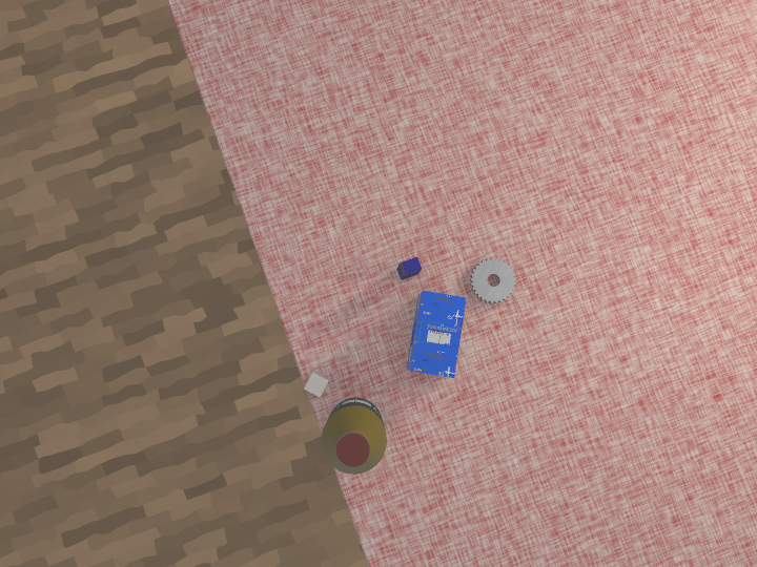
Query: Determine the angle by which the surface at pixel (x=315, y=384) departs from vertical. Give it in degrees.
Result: 90 deg
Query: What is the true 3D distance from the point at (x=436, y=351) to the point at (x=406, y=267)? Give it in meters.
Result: 0.100 metres
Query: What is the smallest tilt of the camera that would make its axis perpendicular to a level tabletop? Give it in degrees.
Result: 6 deg
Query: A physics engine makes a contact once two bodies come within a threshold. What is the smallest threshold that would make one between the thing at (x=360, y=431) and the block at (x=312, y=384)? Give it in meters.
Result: 0.020 metres
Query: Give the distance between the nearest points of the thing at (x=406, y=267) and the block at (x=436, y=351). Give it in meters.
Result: 0.024 metres
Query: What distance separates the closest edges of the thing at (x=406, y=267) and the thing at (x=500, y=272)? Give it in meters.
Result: 0.063 metres
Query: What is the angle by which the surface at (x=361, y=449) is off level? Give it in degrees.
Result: 0 deg
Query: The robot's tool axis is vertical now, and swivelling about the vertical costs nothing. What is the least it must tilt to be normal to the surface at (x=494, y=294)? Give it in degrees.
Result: 1 deg
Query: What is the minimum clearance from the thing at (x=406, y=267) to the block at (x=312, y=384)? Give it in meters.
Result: 0.147 metres
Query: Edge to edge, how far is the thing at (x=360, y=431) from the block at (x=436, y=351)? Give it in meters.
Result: 0.057 metres
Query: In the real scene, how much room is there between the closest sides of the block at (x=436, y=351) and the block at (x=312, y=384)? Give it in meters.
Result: 0.092 metres
